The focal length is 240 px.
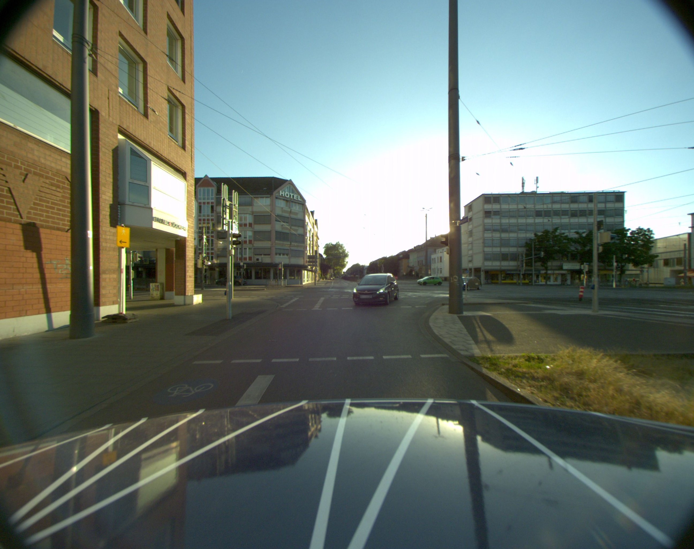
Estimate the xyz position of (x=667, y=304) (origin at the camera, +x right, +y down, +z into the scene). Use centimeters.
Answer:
(1693, 147, 1292)

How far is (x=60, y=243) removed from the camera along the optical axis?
6.53m

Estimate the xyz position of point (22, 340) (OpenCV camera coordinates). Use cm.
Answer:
(-768, 150, 574)

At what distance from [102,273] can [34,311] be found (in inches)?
78.0

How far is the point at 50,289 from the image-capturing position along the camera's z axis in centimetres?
629

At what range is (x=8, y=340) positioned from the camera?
5.48m

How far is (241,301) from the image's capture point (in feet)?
51.3

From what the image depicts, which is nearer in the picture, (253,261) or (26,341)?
(26,341)

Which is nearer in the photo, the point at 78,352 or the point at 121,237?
the point at 78,352

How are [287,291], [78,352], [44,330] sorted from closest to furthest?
[78,352] < [44,330] < [287,291]

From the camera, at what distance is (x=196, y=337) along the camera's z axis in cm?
680

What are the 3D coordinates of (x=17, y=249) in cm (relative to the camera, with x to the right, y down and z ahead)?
(-766, -64, 565)

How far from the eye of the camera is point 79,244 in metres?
5.66

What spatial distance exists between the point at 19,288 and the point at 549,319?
1486 centimetres

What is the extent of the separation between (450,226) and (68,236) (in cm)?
1076

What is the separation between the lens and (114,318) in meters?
7.67

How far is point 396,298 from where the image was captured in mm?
14978

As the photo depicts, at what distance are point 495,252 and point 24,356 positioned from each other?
202ft

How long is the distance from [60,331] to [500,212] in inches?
2495

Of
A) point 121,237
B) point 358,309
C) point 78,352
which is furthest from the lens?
point 358,309

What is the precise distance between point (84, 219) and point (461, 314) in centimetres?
1110

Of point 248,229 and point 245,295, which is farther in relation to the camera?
point 248,229

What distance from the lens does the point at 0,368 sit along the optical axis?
14.0ft
